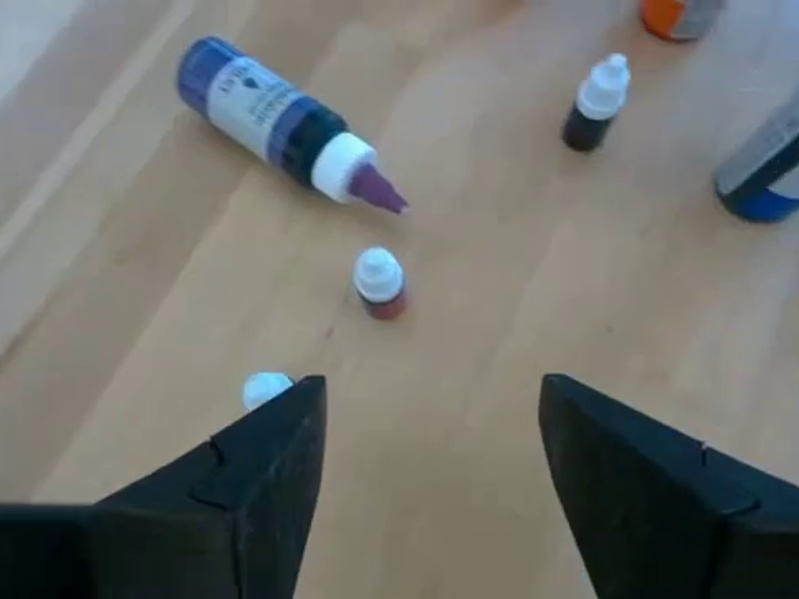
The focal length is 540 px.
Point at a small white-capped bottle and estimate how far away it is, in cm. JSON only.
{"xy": [377, 268], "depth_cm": 19.3}
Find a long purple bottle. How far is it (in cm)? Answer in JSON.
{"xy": [270, 117], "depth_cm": 22.6}
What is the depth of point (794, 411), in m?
0.207
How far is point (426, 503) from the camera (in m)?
0.207
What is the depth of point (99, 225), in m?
0.254
